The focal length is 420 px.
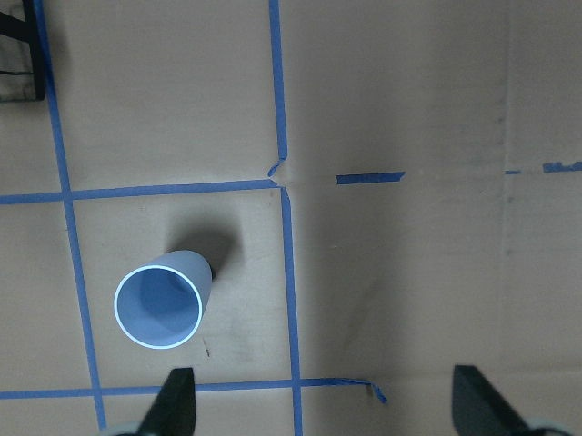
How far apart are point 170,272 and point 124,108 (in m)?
0.185

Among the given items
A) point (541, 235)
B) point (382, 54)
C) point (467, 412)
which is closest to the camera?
point (467, 412)

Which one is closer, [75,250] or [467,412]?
[467,412]

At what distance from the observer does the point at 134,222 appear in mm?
467

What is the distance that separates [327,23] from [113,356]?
1.460 ft

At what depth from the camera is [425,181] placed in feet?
1.490

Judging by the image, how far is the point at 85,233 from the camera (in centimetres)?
47.0

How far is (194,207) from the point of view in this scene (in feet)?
1.519

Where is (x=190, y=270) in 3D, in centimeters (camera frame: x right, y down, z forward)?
(-9.8, 5.0, 39.7)

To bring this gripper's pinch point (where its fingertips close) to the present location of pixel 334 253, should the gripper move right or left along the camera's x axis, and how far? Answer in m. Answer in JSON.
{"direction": "right", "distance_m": 0.032}

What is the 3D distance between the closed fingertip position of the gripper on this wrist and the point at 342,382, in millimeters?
369

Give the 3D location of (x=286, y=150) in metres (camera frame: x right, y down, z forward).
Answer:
(-0.009, -0.072, 0.450)

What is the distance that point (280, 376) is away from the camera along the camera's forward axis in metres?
0.499

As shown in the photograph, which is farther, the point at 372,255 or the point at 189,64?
the point at 372,255

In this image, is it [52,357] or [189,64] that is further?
[52,357]

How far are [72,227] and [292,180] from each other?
0.824 feet

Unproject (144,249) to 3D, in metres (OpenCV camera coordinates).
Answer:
(-0.169, 0.036, 0.473)

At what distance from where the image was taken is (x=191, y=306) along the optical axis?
0.456 metres

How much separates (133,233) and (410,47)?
357 mm

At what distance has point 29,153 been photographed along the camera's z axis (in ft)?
1.488

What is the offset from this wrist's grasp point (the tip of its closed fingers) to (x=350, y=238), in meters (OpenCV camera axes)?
(0.050, -0.035, 0.306)

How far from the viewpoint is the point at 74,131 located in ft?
1.472

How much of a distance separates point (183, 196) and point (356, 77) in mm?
224

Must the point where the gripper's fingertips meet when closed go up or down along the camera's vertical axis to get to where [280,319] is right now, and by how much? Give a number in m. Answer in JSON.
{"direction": "down", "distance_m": 0.059}

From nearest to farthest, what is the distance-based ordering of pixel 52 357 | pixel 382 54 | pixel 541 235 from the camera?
1. pixel 382 54
2. pixel 541 235
3. pixel 52 357

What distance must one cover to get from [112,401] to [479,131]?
52.6 centimetres

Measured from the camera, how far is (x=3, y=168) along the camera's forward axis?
457 millimetres
